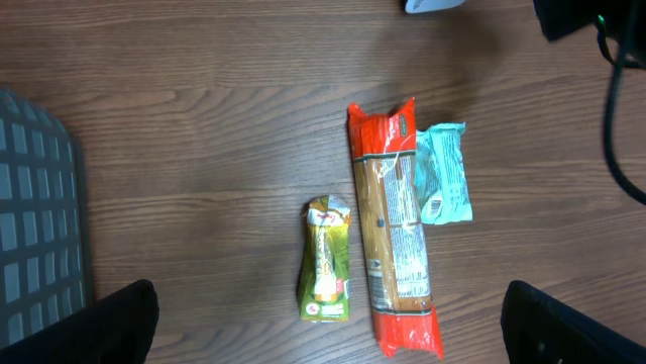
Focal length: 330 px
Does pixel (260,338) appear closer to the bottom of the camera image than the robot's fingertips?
Yes
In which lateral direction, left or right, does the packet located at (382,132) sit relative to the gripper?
Right
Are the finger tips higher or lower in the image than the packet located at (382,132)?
Lower
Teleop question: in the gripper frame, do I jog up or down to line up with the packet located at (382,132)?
Down
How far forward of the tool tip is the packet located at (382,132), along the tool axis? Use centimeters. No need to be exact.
29 cm
